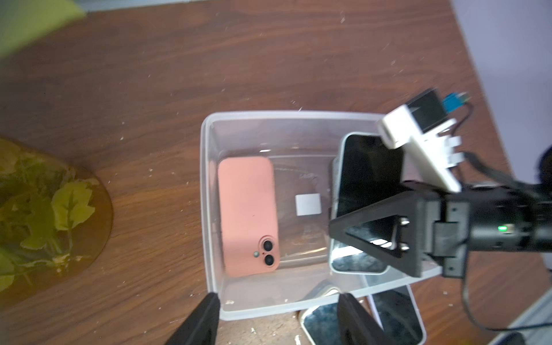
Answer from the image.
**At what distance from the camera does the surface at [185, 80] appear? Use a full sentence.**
Along the camera's viewing axis, the surface at [185, 80] is 0.285 meters out.

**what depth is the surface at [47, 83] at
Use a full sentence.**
From the viewpoint of this photo, the surface at [47, 83] is 0.244 meters away.

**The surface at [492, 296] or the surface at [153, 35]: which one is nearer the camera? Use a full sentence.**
Of the surface at [492, 296] and the surface at [153, 35], nearest the camera position is the surface at [153, 35].

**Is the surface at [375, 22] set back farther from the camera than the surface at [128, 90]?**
yes

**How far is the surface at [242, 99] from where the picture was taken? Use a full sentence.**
From the lens, the surface at [242, 99] is about 0.302 meters away.

